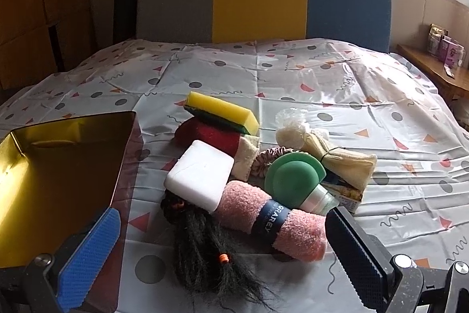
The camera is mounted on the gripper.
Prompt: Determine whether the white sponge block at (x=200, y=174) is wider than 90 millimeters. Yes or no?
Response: no

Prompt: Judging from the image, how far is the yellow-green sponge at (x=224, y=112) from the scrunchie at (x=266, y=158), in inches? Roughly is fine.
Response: Roughly 3 inches.

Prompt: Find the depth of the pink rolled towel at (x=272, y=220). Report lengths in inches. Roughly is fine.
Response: The depth is 9 inches.

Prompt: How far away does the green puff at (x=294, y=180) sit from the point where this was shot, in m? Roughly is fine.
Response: Approximately 0.26 meters.

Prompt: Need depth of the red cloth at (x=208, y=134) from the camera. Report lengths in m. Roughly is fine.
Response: Close to 0.33 meters.

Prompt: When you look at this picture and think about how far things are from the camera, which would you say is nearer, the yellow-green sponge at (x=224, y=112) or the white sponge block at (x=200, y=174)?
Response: The white sponge block.

